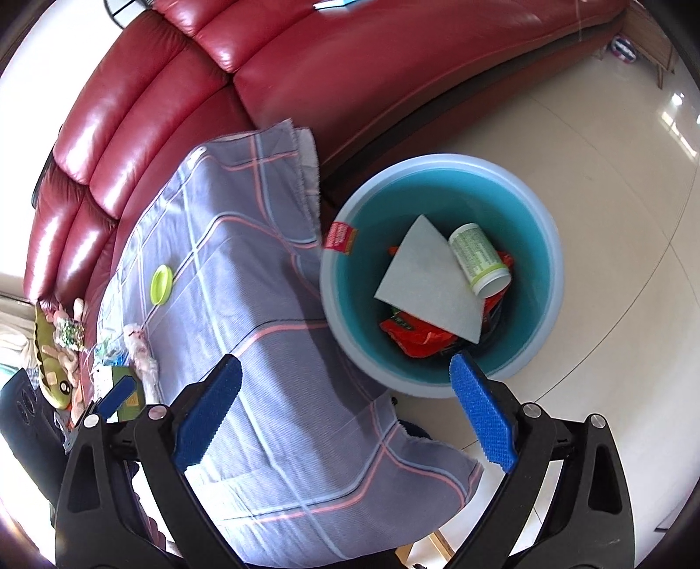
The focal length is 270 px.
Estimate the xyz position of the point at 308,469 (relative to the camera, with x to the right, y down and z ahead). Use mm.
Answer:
(-30, 151, 177)

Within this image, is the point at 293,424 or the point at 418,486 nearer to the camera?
the point at 293,424

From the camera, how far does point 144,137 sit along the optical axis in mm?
621

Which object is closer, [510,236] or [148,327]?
[510,236]

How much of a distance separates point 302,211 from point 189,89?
0.69 metres

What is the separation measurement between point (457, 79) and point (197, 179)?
0.50 metres

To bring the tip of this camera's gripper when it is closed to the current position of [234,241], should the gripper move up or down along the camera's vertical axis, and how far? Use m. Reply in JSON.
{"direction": "up", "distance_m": 0.080}

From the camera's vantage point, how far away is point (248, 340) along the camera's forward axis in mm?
227

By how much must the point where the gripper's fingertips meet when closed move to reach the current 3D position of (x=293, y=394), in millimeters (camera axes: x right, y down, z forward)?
(-43, 53, 71)

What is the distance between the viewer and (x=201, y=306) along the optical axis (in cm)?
27.0

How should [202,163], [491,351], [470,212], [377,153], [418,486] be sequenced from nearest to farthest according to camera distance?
[418,486]
[491,351]
[470,212]
[202,163]
[377,153]

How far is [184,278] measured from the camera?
299 millimetres

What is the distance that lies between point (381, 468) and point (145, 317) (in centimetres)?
39.4

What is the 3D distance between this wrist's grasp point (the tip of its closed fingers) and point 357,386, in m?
0.17

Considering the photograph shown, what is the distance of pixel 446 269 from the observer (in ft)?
1.08

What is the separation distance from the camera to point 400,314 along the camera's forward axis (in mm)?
328

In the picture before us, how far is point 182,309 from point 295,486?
23.8 cm

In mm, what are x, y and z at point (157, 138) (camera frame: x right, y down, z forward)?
(-637, -484, 644)

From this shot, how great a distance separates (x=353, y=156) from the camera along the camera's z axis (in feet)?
1.54

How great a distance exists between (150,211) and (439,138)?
0.65 meters

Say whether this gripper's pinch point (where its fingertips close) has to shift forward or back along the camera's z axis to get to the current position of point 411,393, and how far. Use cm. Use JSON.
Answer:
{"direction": "forward", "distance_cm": 8.0}

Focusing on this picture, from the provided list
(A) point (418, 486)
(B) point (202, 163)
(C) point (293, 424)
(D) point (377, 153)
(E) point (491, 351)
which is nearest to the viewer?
(C) point (293, 424)

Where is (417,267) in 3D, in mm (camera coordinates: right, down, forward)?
(87, -18, 324)

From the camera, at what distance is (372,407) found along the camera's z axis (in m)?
0.28

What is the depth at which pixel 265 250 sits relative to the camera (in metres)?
0.30

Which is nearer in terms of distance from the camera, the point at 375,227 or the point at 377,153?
the point at 375,227

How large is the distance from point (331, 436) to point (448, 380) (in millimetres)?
115
